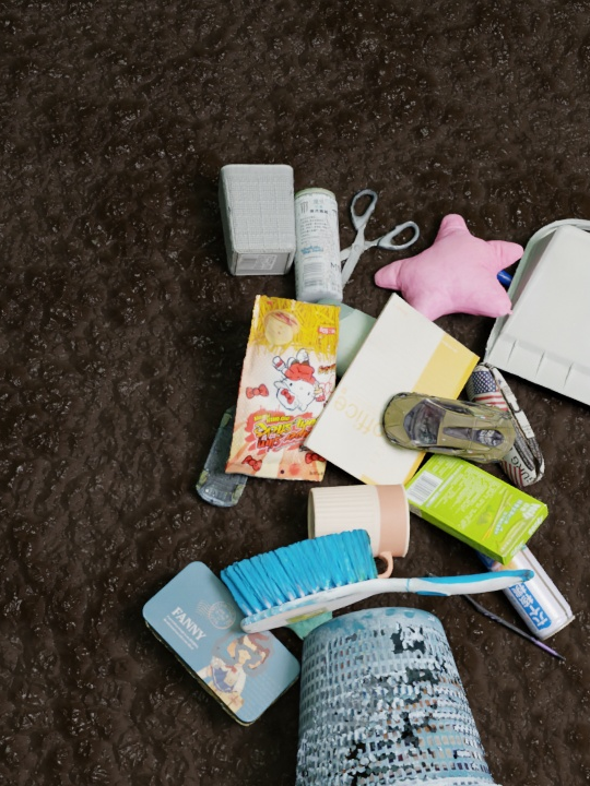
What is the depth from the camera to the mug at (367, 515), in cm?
113.5
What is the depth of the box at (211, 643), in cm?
107.5
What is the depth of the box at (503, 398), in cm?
123.4
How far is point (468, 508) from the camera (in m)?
1.156
